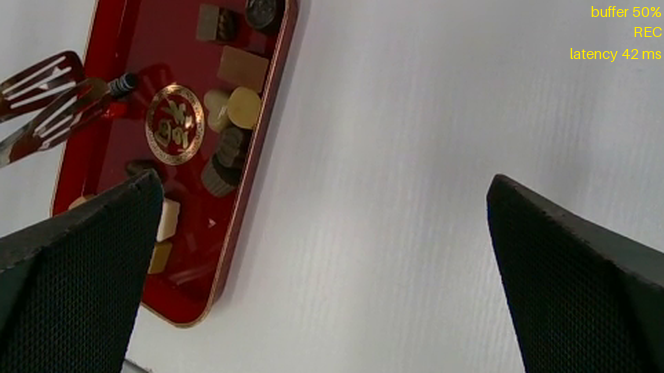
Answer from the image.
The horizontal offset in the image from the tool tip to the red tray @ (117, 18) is 15.6 centimeters left.
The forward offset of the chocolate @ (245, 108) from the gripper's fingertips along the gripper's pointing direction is 13.2 centimeters.
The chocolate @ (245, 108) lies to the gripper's left.
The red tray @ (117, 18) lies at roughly 39.5 centimeters from the camera.
